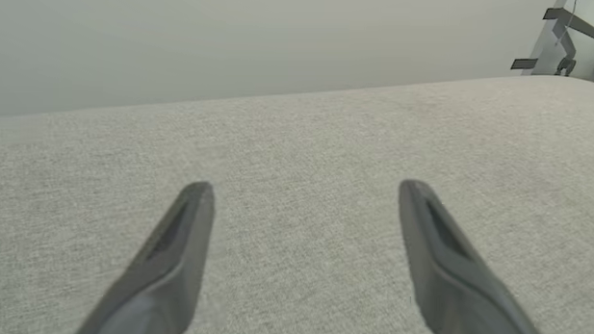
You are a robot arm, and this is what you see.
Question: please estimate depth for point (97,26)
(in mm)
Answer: 486

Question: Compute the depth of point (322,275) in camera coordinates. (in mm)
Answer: 209

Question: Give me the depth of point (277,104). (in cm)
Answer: 36.9

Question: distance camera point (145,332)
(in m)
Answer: 0.071

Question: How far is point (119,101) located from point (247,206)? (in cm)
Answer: 36.4

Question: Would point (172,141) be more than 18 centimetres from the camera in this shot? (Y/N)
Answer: Y

